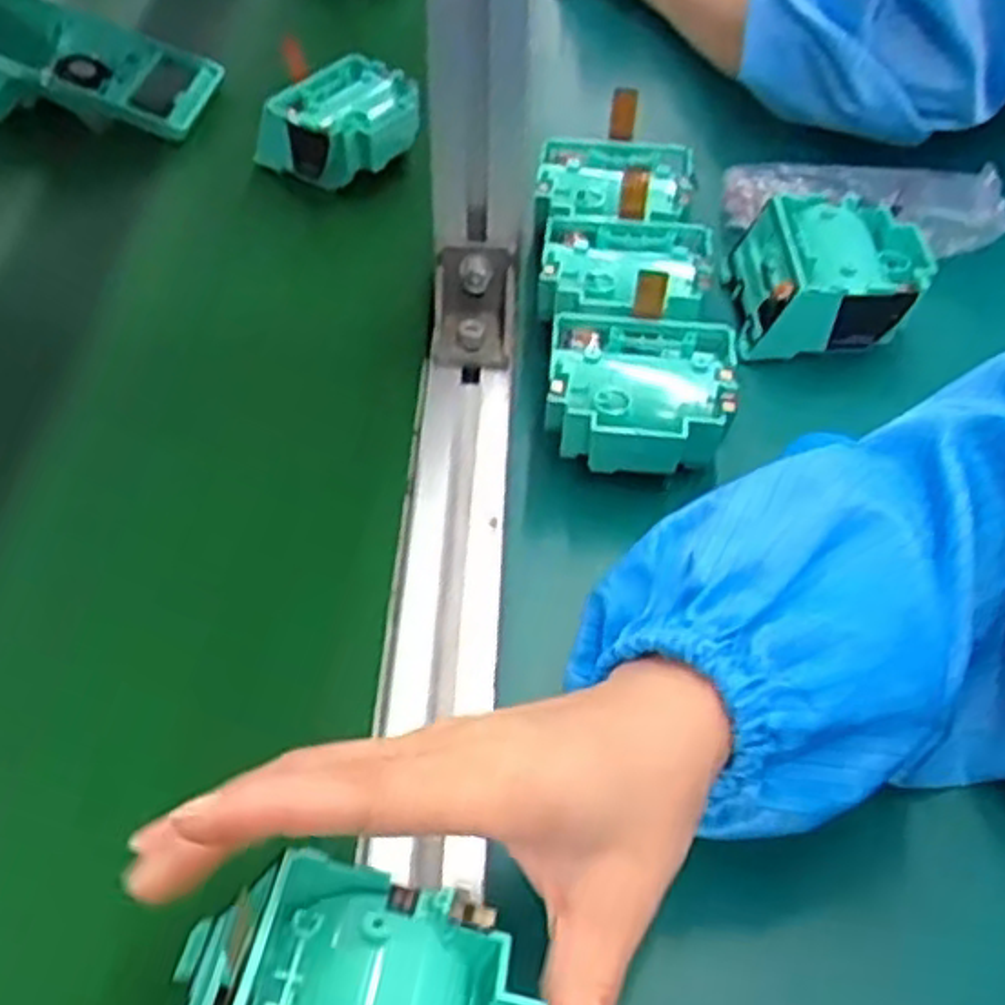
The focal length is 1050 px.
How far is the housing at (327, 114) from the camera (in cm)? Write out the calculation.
Opposite edges: (258, 123), (422, 122)
True size ≈ 9.2 cm
Size in the image = sqrt((422 - 258)^2 + (123 - 122)^2) = 164 px
Distance from the camera = focal length * true size / size in the image = 1050 * 9.2 / 164 = 58.9 cm
